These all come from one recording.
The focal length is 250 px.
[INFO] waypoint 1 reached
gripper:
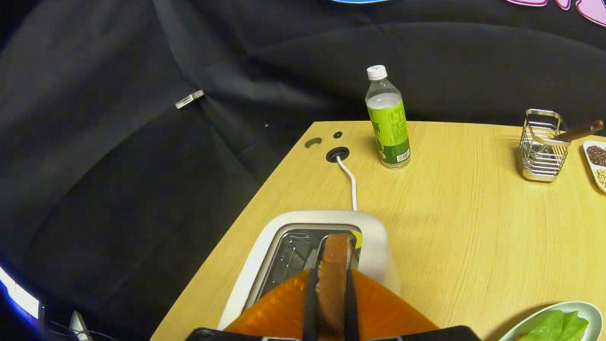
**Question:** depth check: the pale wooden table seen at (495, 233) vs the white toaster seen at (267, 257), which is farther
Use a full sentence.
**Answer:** Of the pale wooden table seen at (495, 233) and the white toaster seen at (267, 257), the one sitting further away is the pale wooden table.

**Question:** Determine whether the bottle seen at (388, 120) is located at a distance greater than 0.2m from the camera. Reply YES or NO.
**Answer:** YES

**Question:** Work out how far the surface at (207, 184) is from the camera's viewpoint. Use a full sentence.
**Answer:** Seen from the camera, the surface at (207, 184) lies at a depth of 0.829m.

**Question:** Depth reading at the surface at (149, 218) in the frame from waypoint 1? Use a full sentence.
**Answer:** In camera coordinates, the surface at (149, 218) in the frame from waypoint 1 has a depth of 0.674m.

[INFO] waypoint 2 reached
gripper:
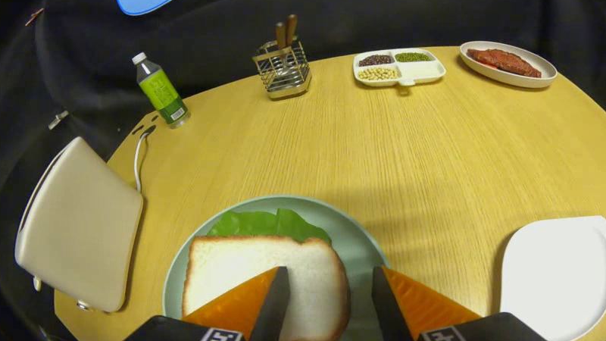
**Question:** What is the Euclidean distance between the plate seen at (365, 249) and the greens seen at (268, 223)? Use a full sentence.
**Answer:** The actual distance between the plate seen at (365, 249) and the greens seen at (268, 223) is close to 0.082m.

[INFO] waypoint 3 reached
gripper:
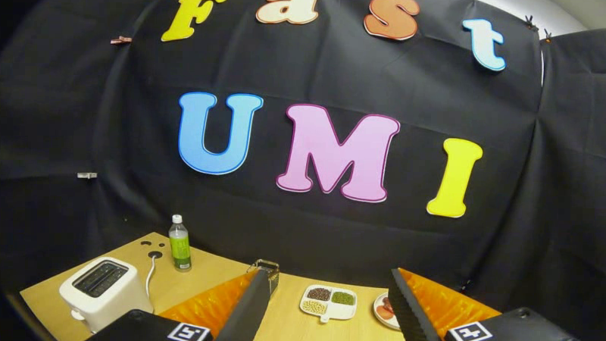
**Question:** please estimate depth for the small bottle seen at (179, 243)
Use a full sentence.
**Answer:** Seen from the camera, the small bottle seen at (179, 243) lies at a depth of 0.664m.

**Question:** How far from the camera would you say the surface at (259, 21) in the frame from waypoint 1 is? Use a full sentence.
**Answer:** The surface at (259, 21) in the frame from waypoint 1 has a depth from the camera of 0.559m.

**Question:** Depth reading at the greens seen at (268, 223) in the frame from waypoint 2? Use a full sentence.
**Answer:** The greens seen at (268, 223) in the frame from waypoint 2 sits 0.200m from the camera.

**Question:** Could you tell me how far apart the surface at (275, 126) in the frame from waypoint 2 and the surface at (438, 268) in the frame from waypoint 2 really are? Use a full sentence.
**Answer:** The distance from the surface at (275, 126) in the frame from waypoint 2 to the surface at (438, 268) in the frame from waypoint 2 is 0.305m.

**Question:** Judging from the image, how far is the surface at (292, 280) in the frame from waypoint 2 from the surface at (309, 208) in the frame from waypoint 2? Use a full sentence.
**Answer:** The distance from the surface at (292, 280) in the frame from waypoint 2 to the surface at (309, 208) in the frame from waypoint 2 is 0.073m.

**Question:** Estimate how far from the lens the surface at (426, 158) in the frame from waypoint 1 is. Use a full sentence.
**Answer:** The distance from the camera to the surface at (426, 158) in the frame from waypoint 1 is 0.429m.

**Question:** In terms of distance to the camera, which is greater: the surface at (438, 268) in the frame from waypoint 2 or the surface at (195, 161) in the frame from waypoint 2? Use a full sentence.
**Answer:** Out of the surface at (438, 268) in the frame from waypoint 2 and the surface at (195, 161) in the frame from waypoint 2, the one further from the camera is the surface at (195, 161) in the frame from waypoint 2.

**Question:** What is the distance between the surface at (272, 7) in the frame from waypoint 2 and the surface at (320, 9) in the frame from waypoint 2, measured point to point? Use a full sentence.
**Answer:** The distance separating the surface at (272, 7) in the frame from waypoint 2 and the surface at (320, 9) in the frame from waypoint 2 is roughly 0.114m.

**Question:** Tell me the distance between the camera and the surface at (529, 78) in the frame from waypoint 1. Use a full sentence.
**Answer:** From the lens, the surface at (529, 78) in the frame from waypoint 1 is about 0.326m away.

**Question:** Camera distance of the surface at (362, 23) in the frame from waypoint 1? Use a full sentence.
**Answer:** The camera sees the surface at (362, 23) in the frame from waypoint 1 at a depth of 0.454m.

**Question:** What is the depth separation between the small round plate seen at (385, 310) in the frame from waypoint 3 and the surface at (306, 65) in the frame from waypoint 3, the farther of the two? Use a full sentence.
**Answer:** Along the optical axis, the surface at (306, 65) in the frame from waypoint 3 is offset behind the small round plate seen at (385, 310) in the frame from waypoint 3 by 0.213m.

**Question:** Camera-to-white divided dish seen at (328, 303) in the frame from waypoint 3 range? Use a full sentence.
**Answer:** The z-distance from the camera to the white divided dish seen at (328, 303) in the frame from waypoint 3 is 0.595m.

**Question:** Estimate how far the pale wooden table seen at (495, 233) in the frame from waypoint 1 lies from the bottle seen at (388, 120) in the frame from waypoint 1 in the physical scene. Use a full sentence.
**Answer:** The estimated distance from the pale wooden table seen at (495, 233) in the frame from waypoint 1 to the bottle seen at (388, 120) in the frame from waypoint 1 is 0.267m.

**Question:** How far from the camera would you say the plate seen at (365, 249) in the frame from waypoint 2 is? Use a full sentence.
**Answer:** The depth of the plate seen at (365, 249) in the frame from waypoint 2 is 0.173m.

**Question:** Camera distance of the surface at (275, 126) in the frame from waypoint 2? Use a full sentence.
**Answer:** The estimated depth of the surface at (275, 126) in the frame from waypoint 2 from the camera is 0.369m.

